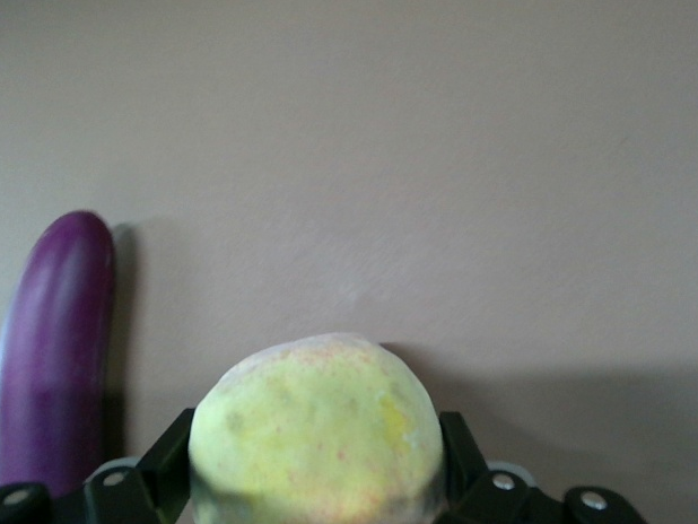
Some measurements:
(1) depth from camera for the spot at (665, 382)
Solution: about 0.144 meters
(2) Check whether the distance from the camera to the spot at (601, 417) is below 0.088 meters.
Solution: no
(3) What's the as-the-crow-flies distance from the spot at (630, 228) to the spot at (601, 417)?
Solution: about 0.068 meters
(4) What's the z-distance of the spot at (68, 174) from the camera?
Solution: about 0.247 meters
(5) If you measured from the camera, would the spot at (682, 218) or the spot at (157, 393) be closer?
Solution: the spot at (682, 218)
